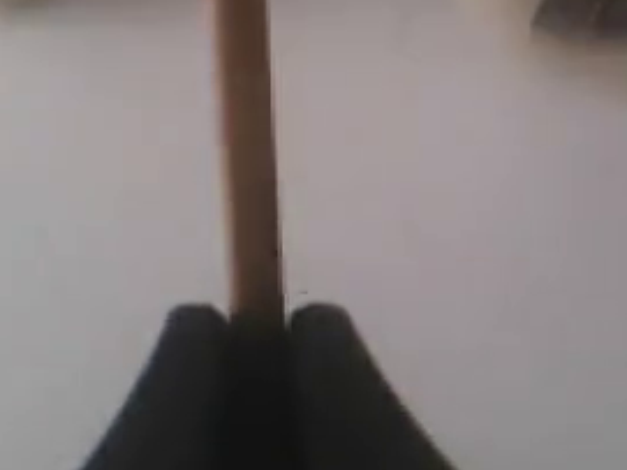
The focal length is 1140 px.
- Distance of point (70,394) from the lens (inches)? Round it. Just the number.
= 16
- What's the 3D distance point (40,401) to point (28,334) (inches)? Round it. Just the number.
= 1
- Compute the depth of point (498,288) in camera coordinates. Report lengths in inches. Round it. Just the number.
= 14
